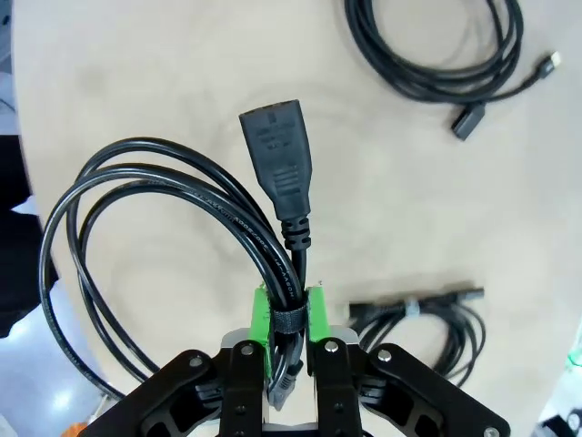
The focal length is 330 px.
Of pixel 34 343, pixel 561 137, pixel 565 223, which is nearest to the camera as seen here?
pixel 561 137

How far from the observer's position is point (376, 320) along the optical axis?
0.897 feet

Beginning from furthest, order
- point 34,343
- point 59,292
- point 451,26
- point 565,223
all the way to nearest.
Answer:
point 34,343
point 59,292
point 565,223
point 451,26

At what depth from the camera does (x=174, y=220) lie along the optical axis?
10.22 inches

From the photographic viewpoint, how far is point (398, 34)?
21.1cm

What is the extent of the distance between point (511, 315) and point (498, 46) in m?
0.26

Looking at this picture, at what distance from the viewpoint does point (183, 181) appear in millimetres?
124

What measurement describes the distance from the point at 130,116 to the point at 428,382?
10.28 inches

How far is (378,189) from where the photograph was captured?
0.25 meters

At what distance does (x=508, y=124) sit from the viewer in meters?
0.23

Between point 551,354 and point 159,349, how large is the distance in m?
0.48

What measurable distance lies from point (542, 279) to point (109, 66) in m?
0.46

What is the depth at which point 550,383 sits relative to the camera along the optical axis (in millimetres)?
326

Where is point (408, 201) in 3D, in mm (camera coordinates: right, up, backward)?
(95, 18, -252)

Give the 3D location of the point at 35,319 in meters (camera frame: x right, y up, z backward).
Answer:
(-1.406, -0.523, -1.386)

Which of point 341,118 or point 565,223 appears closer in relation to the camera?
point 341,118

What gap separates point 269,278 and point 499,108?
0.782 ft

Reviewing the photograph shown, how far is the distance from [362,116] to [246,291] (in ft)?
0.56

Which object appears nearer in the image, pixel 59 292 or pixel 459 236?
pixel 459 236

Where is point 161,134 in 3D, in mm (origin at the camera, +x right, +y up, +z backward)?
(-100, 70, -238)

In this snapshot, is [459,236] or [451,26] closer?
[451,26]

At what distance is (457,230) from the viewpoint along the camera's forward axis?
259 millimetres

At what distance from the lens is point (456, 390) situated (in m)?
0.08
